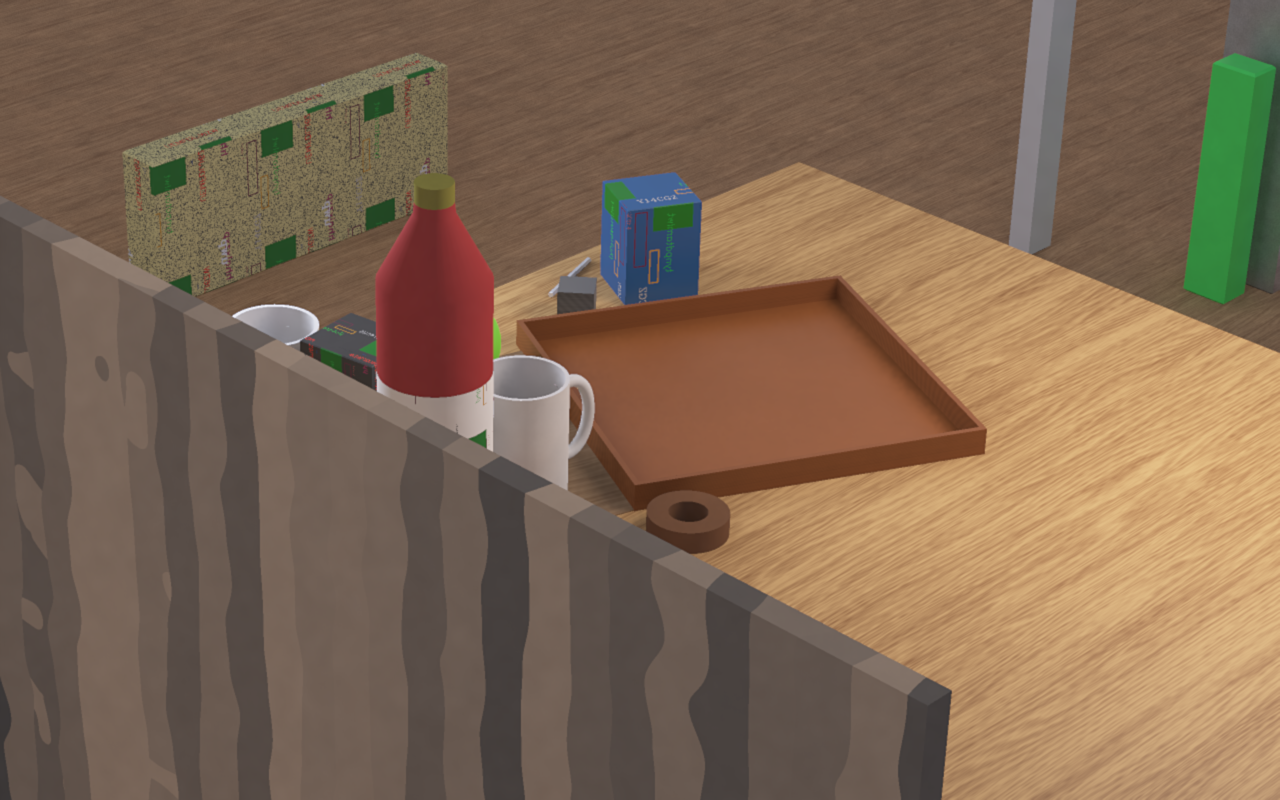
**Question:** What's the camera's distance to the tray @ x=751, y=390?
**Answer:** About 252cm from the camera.

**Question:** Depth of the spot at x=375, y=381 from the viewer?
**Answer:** About 228cm from the camera.

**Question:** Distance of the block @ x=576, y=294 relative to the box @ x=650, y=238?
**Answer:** 9cm

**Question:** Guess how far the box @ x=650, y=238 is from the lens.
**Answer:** Approximately 264cm.

